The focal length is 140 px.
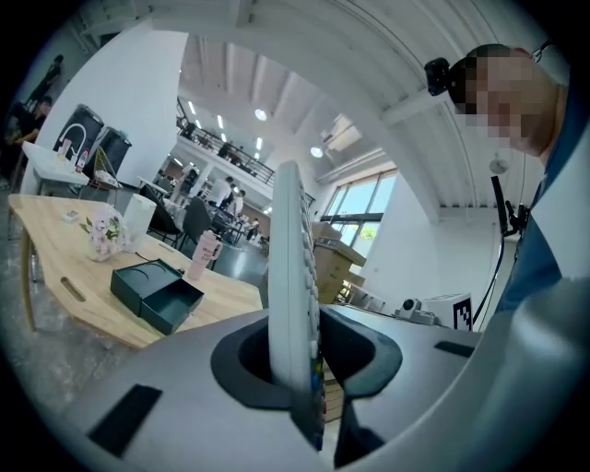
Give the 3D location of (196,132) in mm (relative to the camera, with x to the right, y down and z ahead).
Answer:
(-4209, -4292, 4236)

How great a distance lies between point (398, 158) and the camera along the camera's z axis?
1.36 m

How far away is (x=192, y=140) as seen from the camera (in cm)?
421.5

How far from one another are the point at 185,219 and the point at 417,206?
3.80 m

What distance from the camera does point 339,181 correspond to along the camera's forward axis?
5.70m

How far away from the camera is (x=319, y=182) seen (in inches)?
263.34

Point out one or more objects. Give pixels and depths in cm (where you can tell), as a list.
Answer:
- box (155,290)
- remote (293,277): 7.7 cm

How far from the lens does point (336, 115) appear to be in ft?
11.40

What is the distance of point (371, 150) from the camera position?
381.4cm

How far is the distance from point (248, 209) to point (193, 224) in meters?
5.01

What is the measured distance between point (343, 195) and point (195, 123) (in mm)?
7061

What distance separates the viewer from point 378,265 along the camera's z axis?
2.56 meters

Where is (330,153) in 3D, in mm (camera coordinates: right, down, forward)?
(1310, -3358, 5152)

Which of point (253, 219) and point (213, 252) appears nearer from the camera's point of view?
point (213, 252)

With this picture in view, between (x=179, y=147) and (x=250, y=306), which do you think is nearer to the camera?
(x=250, y=306)

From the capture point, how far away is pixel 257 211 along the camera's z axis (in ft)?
20.22

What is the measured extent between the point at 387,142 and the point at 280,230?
1.90m

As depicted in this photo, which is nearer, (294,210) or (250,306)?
(294,210)
